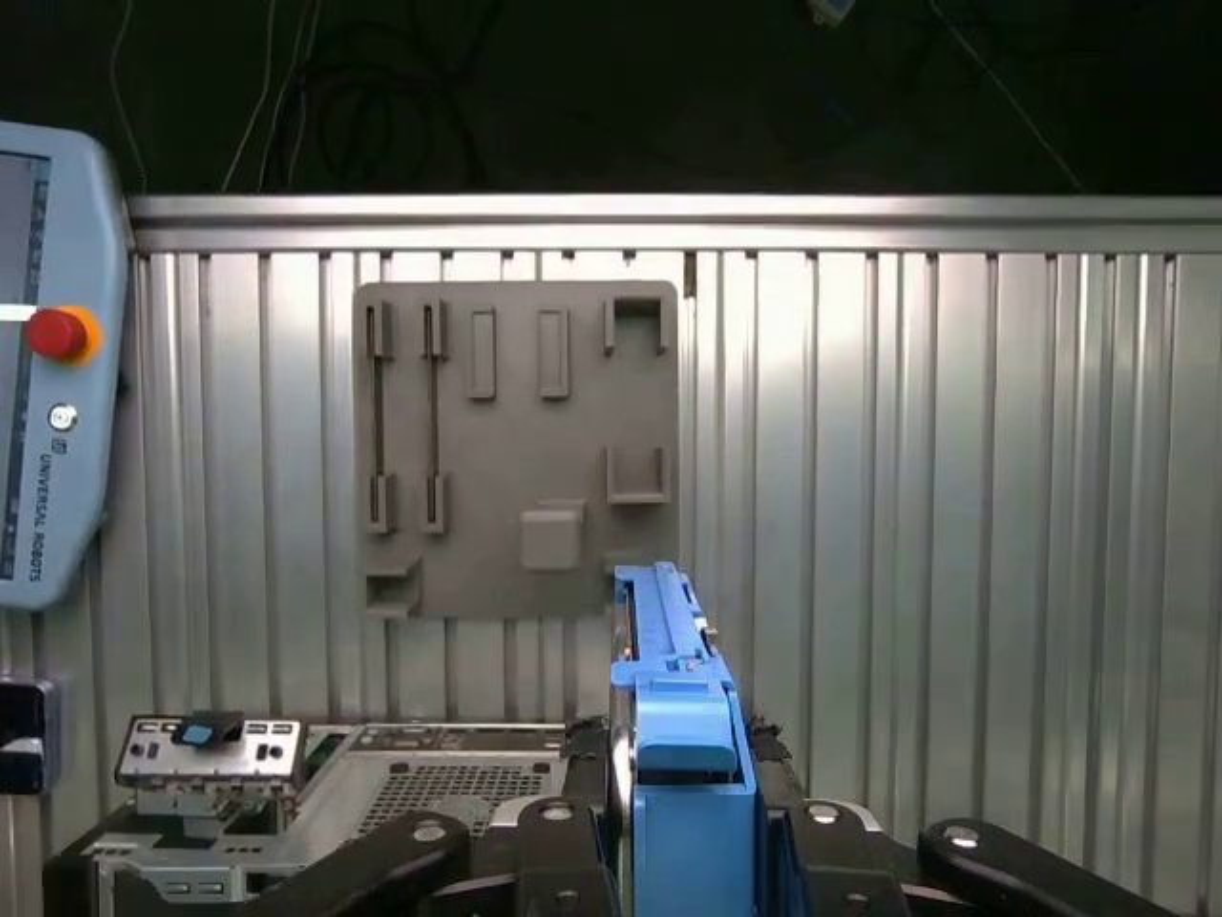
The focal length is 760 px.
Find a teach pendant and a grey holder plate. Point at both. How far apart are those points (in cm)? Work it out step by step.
Teach pendant: pixel (48, 363), depth: about 45.4 cm
Grey holder plate: pixel (516, 449), depth: about 48.8 cm
Gap in the image plane: about 28.5 cm
Depth gap = 48.8 - 45.4 = 3.4 cm
Distance = sqrt(gap in the image plane^2 + depth gap^2) = sqrt(28.5^2 + 3.4^2) = 28.7 cm
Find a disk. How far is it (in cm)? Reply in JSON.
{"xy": [667, 698], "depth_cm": 14.0}
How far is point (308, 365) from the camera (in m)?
0.492
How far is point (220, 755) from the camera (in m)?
0.374
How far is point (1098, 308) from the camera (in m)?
0.495
